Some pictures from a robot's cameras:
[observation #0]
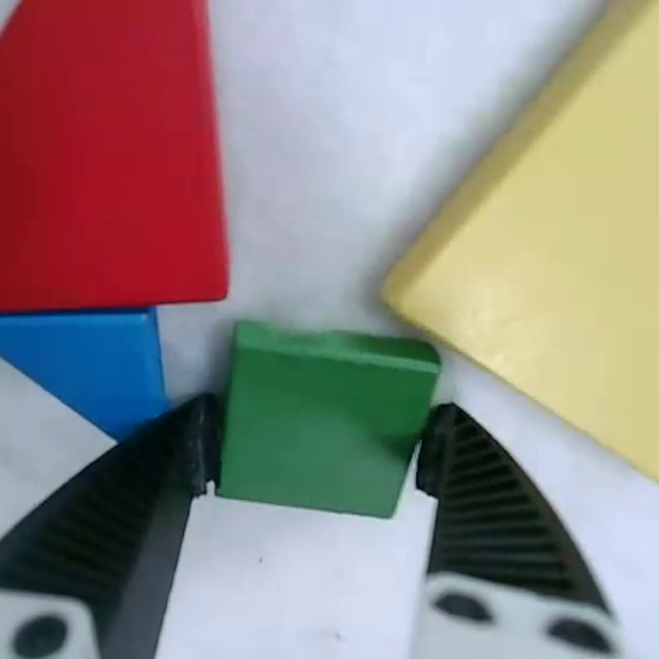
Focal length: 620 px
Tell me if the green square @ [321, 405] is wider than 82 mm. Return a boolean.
False
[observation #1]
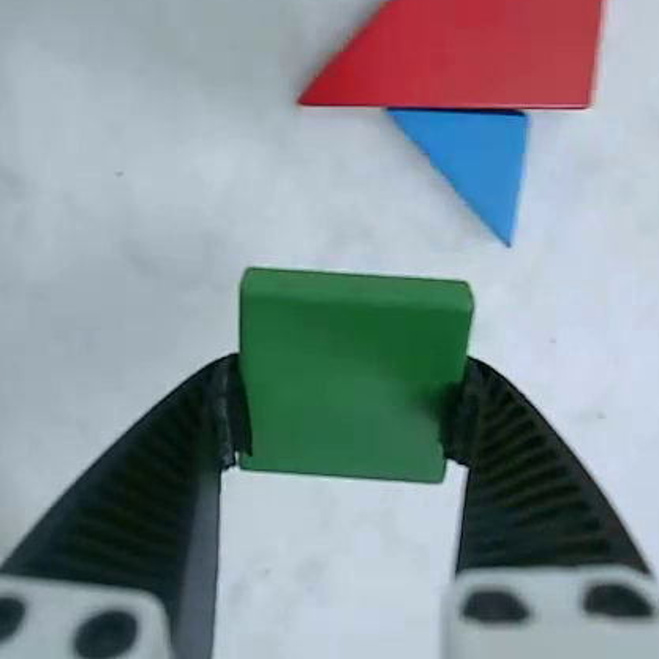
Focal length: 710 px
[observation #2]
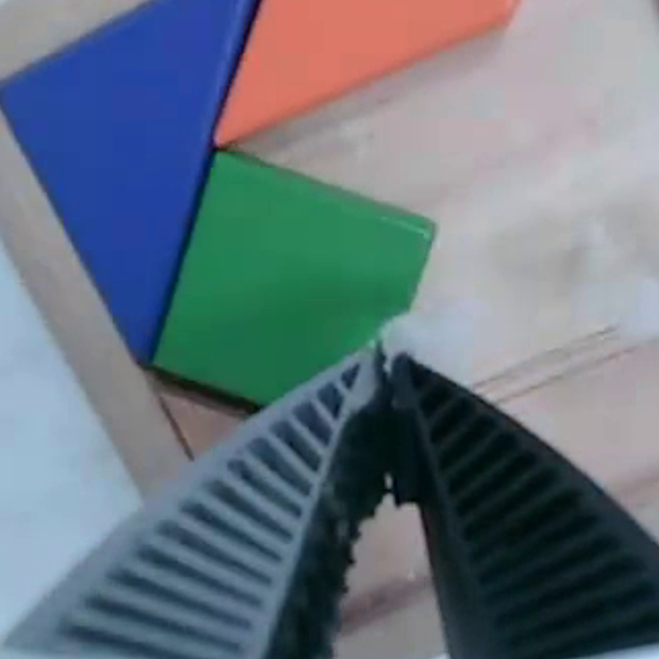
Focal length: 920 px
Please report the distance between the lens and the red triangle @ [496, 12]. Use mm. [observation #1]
159 mm.
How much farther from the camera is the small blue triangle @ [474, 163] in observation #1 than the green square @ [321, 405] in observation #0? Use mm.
54 mm.
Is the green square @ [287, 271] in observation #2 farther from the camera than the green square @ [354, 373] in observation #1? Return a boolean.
True
